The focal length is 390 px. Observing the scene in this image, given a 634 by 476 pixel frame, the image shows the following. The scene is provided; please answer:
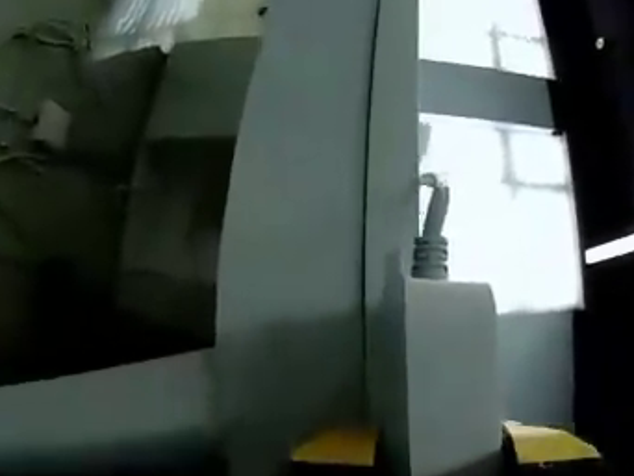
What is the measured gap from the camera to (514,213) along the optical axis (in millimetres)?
2991

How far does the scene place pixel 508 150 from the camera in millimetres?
3111

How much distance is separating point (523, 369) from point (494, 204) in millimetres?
1438

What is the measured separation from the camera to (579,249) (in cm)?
285.0

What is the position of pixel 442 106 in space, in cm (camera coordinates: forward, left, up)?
(319.7, -106.0, 118.4)

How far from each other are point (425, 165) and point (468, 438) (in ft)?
10.622

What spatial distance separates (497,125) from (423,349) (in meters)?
3.583

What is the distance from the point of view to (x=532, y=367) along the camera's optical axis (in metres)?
2.738

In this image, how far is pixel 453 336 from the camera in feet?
0.321

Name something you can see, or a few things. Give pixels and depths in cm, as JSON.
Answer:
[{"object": "power strip", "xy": [449, 356], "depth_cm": 9.7}]

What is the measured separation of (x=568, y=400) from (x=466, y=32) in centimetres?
377.5

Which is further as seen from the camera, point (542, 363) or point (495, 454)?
point (542, 363)

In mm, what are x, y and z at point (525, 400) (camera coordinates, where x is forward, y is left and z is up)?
(2692, -1653, -1388)

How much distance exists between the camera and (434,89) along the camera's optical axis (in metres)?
3.233

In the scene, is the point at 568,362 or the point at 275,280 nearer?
the point at 275,280

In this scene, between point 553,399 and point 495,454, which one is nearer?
point 495,454

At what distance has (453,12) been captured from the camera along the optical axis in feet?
11.479

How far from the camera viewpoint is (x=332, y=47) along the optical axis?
0.670 ft
